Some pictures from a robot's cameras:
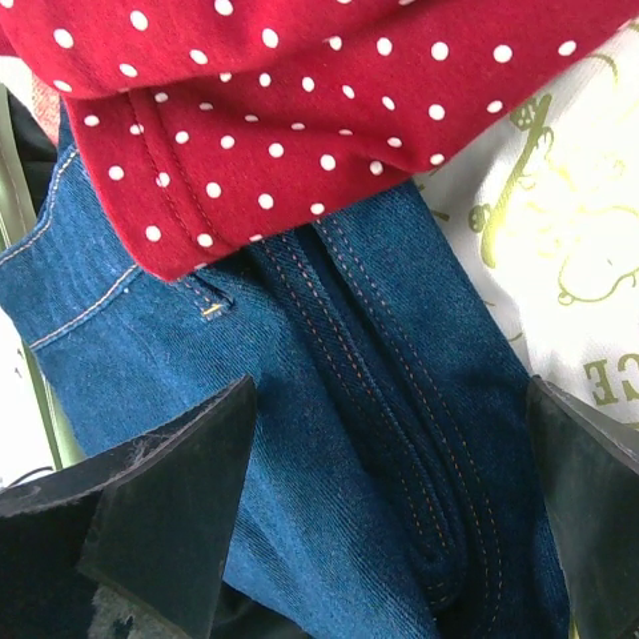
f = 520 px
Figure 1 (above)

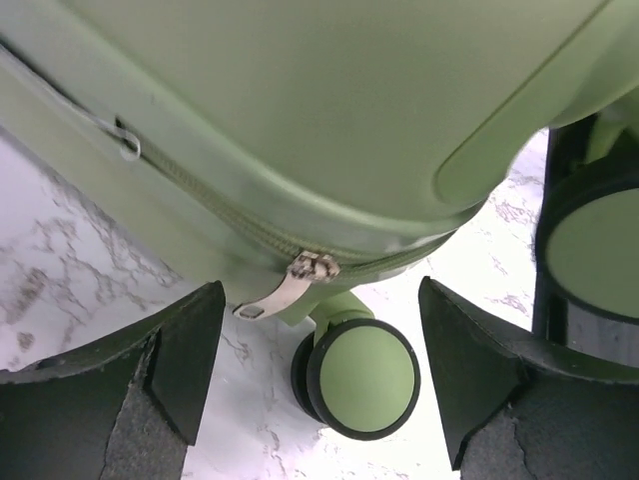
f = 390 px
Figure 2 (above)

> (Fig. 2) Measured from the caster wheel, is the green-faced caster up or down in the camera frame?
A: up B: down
B
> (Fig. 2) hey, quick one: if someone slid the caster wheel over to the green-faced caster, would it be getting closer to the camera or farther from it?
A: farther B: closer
A
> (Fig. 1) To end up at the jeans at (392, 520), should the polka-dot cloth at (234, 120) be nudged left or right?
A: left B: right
B
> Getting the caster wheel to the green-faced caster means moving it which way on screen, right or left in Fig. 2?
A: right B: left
B
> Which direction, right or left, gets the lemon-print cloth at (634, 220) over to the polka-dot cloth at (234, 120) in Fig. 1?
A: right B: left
B
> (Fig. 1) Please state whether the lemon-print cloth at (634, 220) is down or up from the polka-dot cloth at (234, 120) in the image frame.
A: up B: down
B
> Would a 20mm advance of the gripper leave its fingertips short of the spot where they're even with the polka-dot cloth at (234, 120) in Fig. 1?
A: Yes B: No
A
